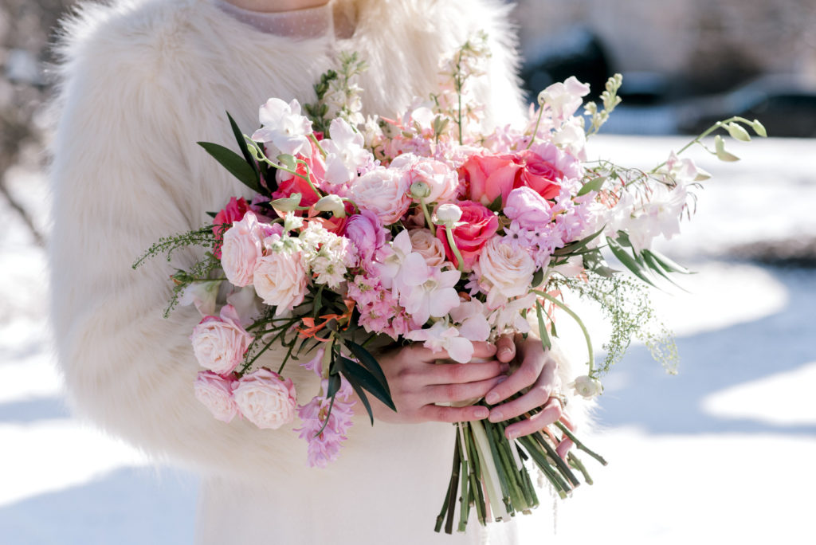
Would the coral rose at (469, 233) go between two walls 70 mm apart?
Yes
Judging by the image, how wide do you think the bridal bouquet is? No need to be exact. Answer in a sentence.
The real-world width of the bridal bouquet is close to 398 mm.
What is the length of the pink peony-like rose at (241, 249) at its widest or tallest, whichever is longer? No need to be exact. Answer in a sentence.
Lengthwise, the pink peony-like rose at (241, 249) comes in at around 58 mm.
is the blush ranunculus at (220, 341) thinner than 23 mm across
No
